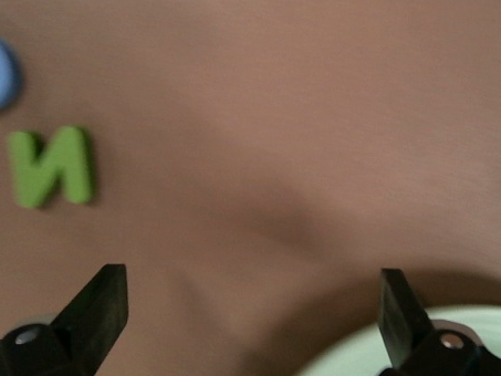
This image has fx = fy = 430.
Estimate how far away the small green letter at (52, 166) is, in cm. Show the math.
Physical size ~ 3.1 cm
Endpoints: (12, 170), (91, 163)
Apparent size = sqrt((91 - 12)**2 + (170 - 163)**2) = 79 px
Depth = focal length * physical size / apparent size = 430 * 3.1 / 79 = 16.9 cm
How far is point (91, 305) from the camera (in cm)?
12.3
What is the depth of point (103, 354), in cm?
13.1
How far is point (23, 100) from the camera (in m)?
0.180
